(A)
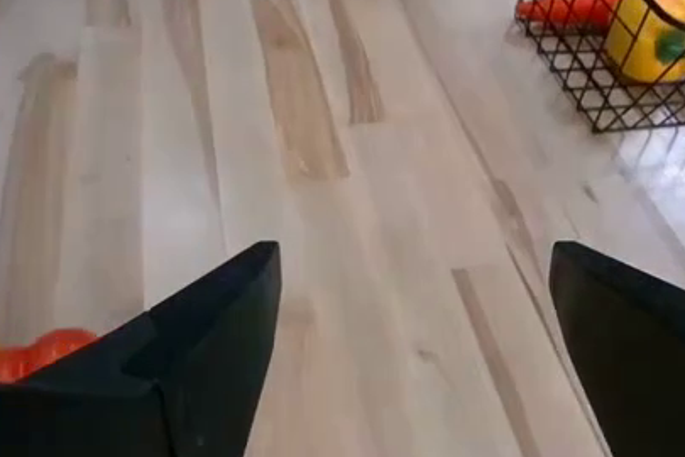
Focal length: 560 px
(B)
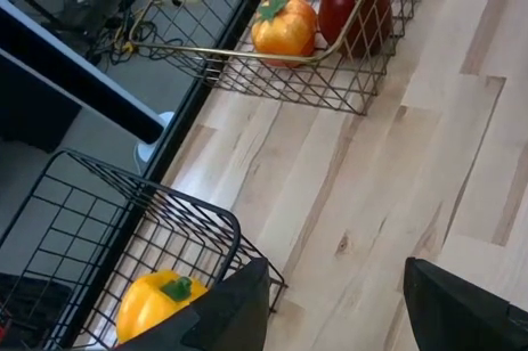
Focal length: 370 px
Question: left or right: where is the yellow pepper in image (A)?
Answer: right

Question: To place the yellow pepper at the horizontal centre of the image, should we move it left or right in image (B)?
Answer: right

